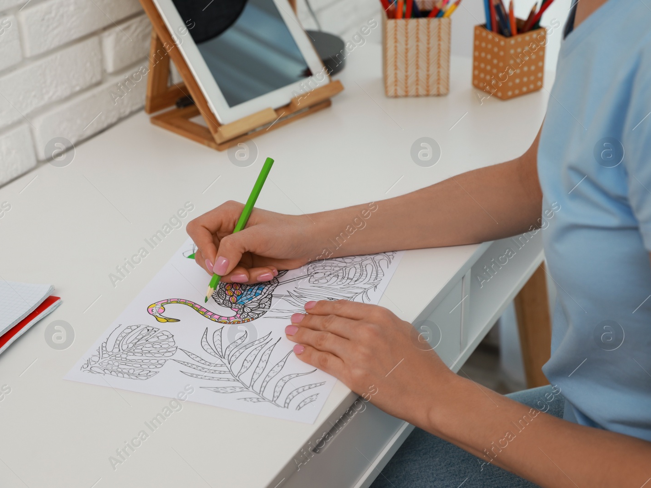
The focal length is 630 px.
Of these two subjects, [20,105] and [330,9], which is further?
[330,9]

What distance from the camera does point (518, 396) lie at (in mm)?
837

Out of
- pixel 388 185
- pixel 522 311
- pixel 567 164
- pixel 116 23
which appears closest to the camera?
pixel 567 164

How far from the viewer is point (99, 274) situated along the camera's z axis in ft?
2.45

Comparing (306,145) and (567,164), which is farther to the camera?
(306,145)

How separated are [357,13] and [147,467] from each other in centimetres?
133

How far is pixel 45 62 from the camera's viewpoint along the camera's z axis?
0.97m

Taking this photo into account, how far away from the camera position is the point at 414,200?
77 centimetres

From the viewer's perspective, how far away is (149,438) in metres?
0.54

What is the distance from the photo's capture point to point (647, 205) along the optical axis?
1.45ft

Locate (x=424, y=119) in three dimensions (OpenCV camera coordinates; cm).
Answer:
(17, -21, 107)

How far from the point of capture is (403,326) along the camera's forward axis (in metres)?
0.62

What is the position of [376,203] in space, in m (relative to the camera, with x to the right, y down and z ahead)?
(0.06, -0.05, 0.77)

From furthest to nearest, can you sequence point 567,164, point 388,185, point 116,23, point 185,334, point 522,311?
1. point 522,311
2. point 116,23
3. point 388,185
4. point 185,334
5. point 567,164

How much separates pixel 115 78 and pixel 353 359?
0.75m

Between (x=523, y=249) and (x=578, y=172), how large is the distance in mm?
482

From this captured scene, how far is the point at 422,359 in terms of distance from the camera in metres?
0.61

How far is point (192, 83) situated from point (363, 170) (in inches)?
12.5

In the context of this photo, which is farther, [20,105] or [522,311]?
[522,311]

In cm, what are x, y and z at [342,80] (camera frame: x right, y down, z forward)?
(3, -32, 122)

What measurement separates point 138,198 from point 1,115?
0.81ft

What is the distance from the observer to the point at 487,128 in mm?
1024

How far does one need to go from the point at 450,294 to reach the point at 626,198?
0.29 meters
